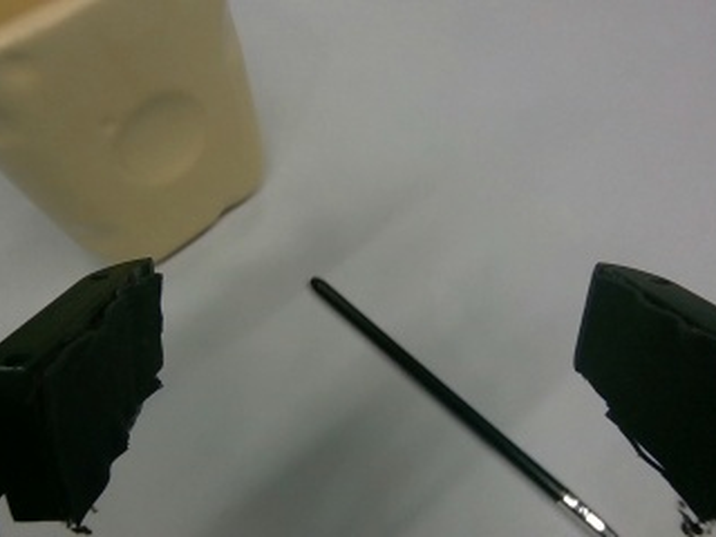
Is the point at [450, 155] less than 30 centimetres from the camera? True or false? True
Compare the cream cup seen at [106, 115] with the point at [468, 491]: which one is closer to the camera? The cream cup seen at [106, 115]
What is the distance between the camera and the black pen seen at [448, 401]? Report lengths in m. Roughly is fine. 0.17 metres
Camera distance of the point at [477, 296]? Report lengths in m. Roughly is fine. 0.19 metres
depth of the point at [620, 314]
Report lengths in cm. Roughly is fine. 8 centimetres
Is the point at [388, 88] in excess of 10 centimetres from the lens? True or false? True
